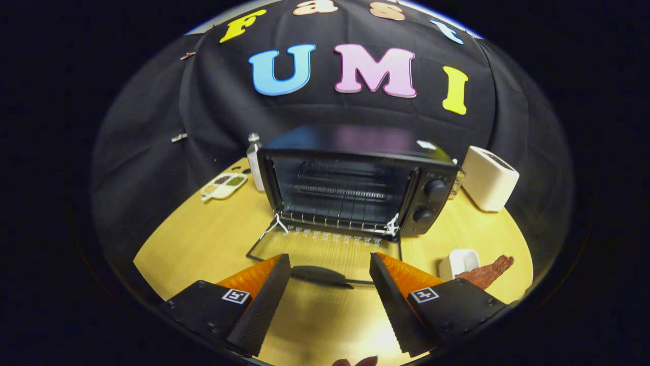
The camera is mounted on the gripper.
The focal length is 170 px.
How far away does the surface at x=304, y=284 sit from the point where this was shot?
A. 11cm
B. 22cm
B.
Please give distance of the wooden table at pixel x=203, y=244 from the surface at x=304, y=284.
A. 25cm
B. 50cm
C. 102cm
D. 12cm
A.
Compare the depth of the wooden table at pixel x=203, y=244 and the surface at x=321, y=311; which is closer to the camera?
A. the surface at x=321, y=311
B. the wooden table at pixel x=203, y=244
A.
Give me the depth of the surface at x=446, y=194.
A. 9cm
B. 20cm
B.
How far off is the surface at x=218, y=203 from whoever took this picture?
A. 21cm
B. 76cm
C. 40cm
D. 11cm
C.
